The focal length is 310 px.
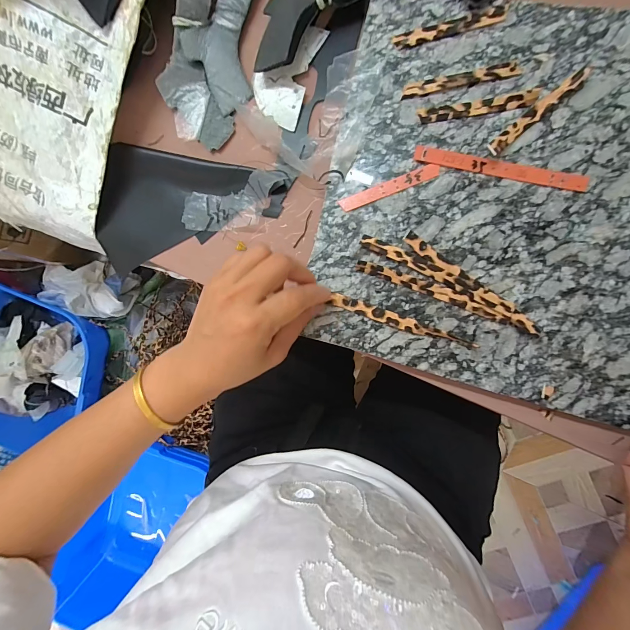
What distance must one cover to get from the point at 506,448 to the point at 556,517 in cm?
24.1

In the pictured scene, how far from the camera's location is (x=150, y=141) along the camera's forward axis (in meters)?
0.31

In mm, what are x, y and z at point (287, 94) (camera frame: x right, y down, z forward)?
(-25, -201, 282)

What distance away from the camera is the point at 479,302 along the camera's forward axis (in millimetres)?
251

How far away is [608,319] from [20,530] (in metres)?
0.45

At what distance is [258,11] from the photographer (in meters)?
0.28

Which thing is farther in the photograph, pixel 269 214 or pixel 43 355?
pixel 43 355

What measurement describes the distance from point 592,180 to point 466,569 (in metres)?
0.33

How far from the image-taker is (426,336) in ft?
0.86

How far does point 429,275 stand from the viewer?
0.26 m

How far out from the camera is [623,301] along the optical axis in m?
0.24

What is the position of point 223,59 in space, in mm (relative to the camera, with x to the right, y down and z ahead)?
(-85, -237, 287)

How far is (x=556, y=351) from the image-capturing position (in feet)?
0.81

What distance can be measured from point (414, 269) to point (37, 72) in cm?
38.3

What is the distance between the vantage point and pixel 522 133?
0.24m

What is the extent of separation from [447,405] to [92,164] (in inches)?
18.31

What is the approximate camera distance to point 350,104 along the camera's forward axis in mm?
264

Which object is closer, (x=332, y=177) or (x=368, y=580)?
(x=368, y=580)

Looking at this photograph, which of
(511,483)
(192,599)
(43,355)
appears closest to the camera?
(192,599)

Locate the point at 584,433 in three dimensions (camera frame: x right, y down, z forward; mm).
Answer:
(225, 99, 258)

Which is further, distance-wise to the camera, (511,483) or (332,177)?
(511,483)

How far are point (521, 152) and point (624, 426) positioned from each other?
22.9cm

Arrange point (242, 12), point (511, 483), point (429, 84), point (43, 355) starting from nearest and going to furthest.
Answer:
1. point (429, 84)
2. point (242, 12)
3. point (511, 483)
4. point (43, 355)
